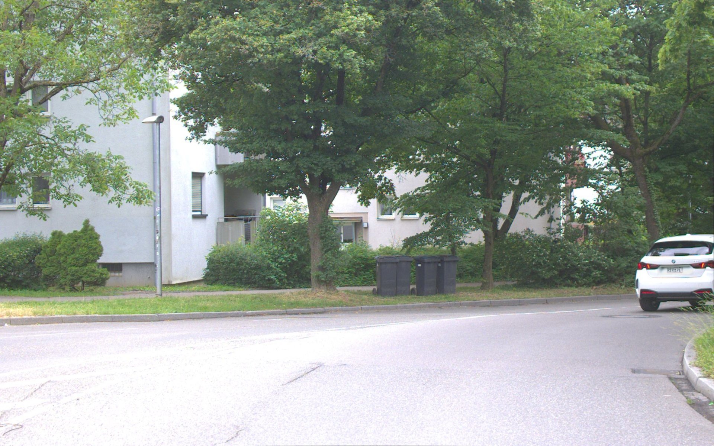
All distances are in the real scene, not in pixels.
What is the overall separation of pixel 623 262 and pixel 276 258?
32.6 feet

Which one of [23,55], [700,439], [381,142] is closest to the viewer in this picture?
[700,439]

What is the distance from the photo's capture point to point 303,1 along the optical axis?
23.0m

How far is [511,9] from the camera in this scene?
84.9 feet

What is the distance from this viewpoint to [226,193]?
41528 millimetres

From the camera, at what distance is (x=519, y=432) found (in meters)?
9.16

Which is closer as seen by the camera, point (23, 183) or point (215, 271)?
point (23, 183)

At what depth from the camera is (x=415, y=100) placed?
25.7 meters

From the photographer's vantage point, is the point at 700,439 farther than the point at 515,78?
No

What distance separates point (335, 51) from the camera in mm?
22609

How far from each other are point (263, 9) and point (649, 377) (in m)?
12.8

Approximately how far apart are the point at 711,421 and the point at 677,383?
102 inches

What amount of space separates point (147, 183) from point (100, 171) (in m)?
2.62

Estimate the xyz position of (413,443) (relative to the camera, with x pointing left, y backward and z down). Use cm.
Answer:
(-39, -856, 150)

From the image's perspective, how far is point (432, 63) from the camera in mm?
26762

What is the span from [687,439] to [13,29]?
1060 inches

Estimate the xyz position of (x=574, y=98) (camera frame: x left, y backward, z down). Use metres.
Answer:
(-5.07, -29.37, -2.75)

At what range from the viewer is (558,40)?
30710 mm

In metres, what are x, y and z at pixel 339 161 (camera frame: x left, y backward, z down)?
(0.30, -26.10, -1.15)

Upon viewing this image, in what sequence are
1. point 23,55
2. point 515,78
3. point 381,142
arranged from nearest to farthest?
1. point 381,142
2. point 515,78
3. point 23,55

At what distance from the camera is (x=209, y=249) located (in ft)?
131

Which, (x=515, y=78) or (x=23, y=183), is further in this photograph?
(x=23, y=183)

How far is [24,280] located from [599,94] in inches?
608
